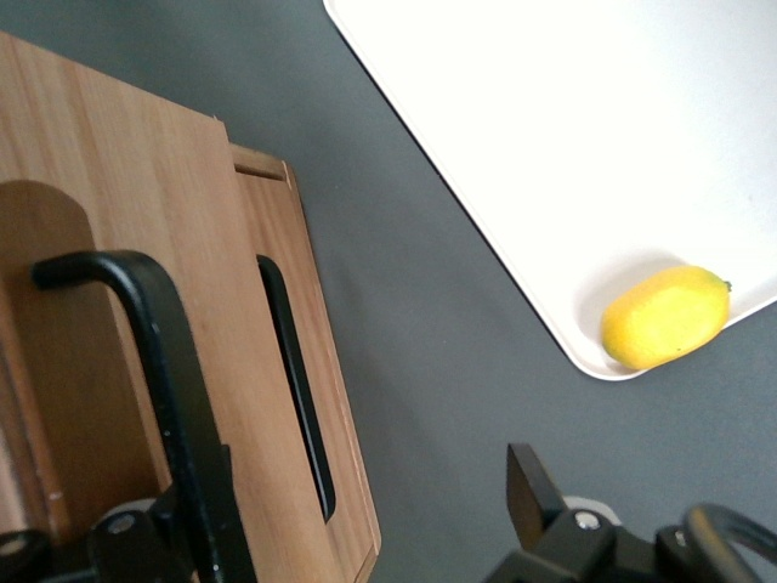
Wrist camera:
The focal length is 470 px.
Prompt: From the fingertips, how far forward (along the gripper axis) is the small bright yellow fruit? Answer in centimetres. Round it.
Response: ~14 cm

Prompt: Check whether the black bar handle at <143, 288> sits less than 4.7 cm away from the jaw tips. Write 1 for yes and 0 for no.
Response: 0

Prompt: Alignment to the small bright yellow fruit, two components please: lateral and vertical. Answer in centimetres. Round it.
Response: Right: 18 cm, up: 2 cm

